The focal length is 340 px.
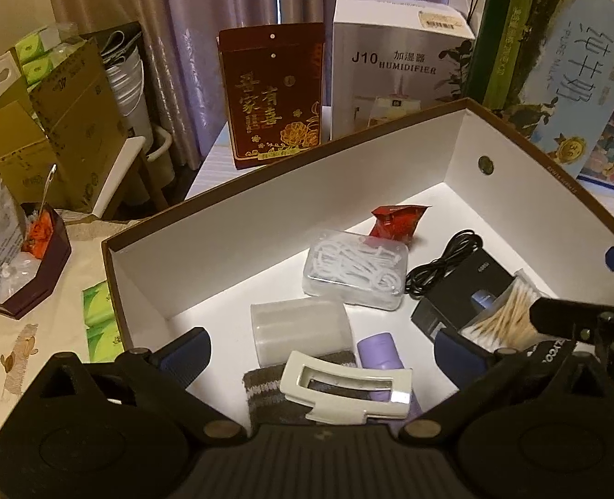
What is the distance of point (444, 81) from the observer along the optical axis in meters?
0.287

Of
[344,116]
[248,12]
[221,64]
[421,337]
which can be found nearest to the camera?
[421,337]

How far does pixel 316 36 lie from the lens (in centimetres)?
28.5

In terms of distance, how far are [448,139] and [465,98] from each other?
4.9 cm

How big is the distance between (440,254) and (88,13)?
1642 millimetres

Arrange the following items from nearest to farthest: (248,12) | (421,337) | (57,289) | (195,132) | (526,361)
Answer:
(526,361) → (421,337) → (57,289) → (248,12) → (195,132)

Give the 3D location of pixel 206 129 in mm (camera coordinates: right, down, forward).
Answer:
(-448, -527, 1408)

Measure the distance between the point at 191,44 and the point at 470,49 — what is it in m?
1.203

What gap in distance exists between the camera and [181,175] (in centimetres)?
148.2

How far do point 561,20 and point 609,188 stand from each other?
32.1cm

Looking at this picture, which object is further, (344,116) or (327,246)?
(344,116)

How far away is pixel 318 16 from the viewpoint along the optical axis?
989 millimetres

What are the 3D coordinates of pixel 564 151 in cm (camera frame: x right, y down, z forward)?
(31.3, -12.1, 32.1)

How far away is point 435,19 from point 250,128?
227 millimetres

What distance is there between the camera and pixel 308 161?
0.799 ft

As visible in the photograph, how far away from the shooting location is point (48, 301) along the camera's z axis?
616 millimetres

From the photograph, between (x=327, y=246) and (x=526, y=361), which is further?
(x=327, y=246)

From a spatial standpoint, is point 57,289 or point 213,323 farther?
point 57,289

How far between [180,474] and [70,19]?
1.750 m

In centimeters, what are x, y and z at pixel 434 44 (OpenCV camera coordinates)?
(11.4, -18.7, 25.7)

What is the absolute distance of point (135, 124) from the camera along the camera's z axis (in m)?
1.118

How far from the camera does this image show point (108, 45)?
86.1 cm

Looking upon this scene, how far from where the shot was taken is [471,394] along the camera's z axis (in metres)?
0.070
